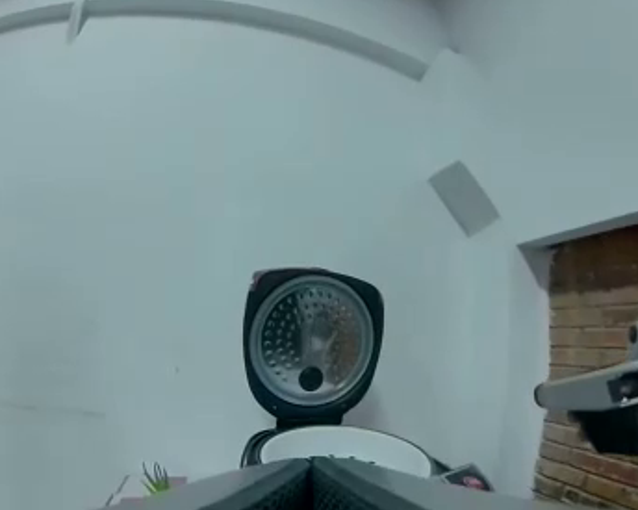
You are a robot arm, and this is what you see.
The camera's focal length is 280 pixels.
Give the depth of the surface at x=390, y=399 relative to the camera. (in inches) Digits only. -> 26.6
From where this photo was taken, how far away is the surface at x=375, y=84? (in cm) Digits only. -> 96.4
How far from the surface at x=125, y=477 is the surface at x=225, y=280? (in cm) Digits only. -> 52.5
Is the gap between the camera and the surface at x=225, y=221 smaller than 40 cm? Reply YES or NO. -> NO.
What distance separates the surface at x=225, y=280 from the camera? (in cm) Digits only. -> 62.6
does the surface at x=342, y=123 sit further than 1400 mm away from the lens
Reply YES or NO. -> NO.
